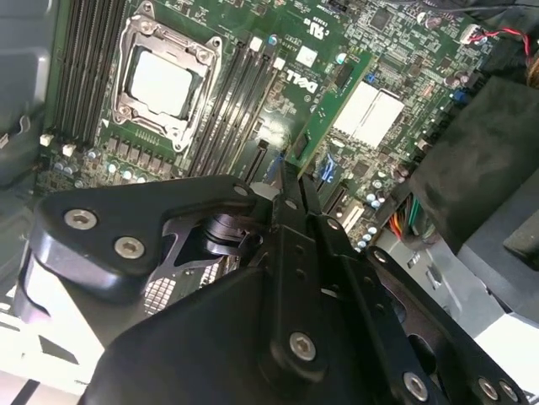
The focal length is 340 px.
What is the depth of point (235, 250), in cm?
11.6
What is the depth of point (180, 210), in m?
0.10
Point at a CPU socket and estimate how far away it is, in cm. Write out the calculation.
Position in the image: (167, 72)
Edge pixels: (139, 124), (180, 33)
Apparent size = √((180 - 139)² + (124 - 33)²) = 100 px
True size ≈ 8.2 cm
Depth = focal length × true size / apparent size = 340 × 8.2 / 100 = 27.9 cm
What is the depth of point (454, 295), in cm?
21.3
